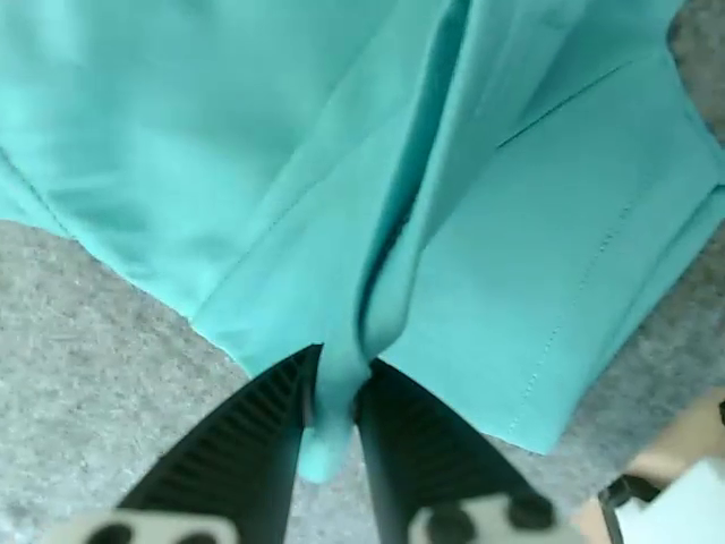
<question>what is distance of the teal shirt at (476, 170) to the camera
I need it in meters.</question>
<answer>0.158 meters.</answer>
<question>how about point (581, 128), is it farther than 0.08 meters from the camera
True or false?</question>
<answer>True.</answer>
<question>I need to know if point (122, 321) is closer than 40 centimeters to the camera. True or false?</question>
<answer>True.</answer>
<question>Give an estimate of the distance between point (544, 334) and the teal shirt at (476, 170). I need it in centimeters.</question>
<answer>6.2 centimeters.</answer>
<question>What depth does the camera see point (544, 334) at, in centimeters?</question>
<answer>17.6 centimeters.</answer>
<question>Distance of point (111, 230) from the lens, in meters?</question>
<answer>0.169 meters.</answer>
